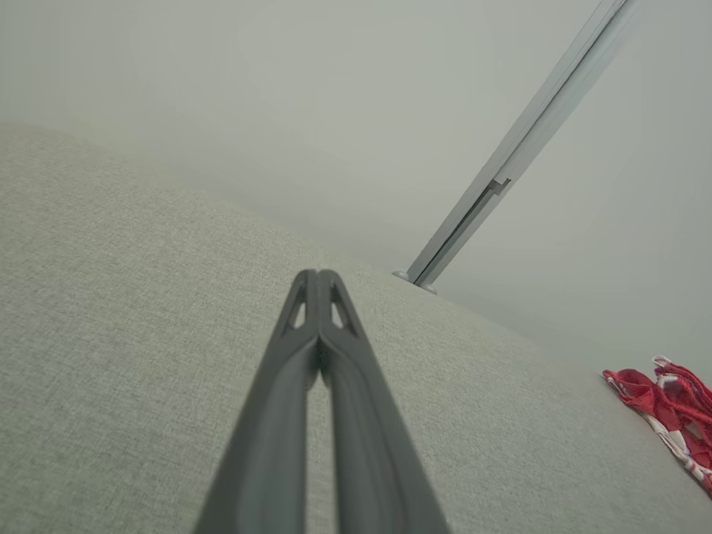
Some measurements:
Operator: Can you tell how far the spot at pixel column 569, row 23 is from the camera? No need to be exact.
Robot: Approximately 57 centimetres.
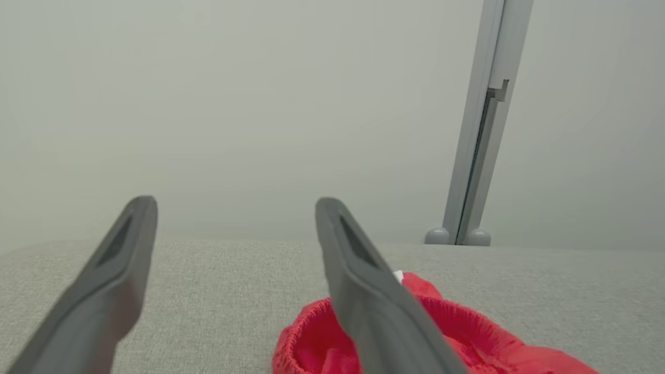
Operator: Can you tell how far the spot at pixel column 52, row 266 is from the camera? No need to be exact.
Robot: Approximately 40 centimetres.
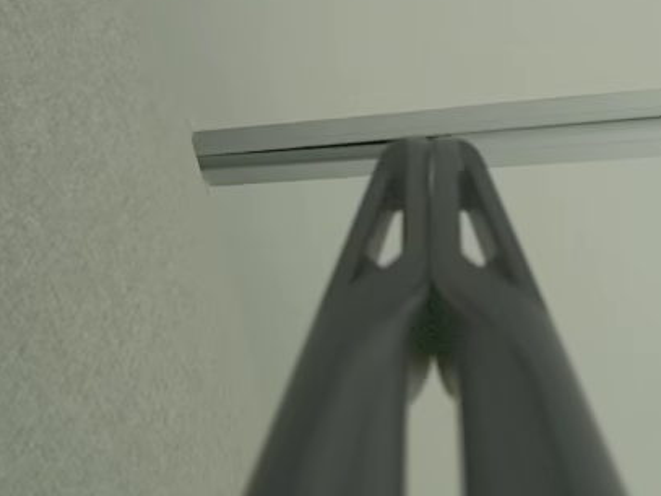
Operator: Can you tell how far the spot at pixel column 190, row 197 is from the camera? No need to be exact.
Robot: Approximately 43 centimetres.
